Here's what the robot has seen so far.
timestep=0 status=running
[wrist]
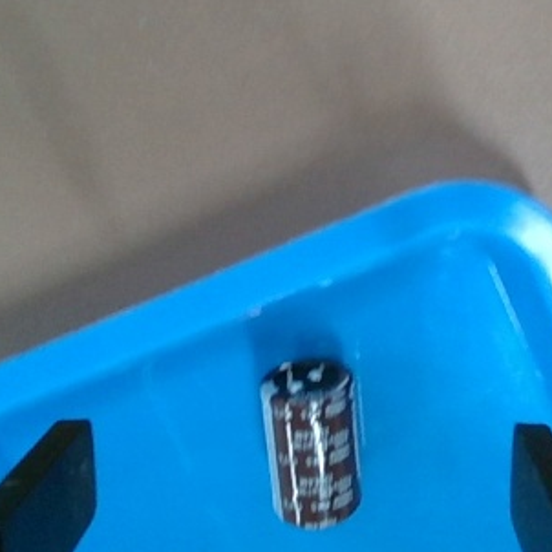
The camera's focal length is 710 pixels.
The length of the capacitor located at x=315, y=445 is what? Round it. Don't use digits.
Five centimetres.
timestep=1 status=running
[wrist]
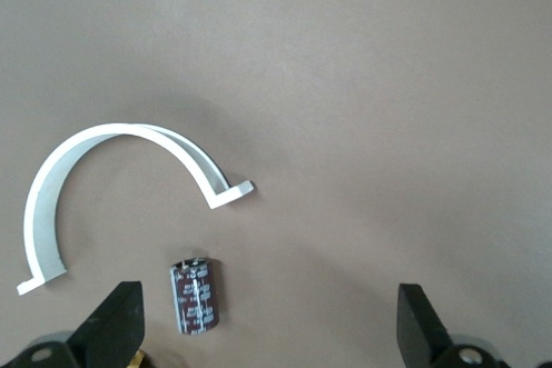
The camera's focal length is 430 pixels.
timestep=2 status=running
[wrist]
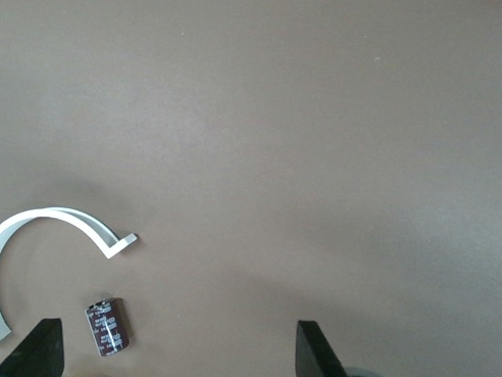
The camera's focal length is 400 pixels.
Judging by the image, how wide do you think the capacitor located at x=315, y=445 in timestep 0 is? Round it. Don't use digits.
Three centimetres.
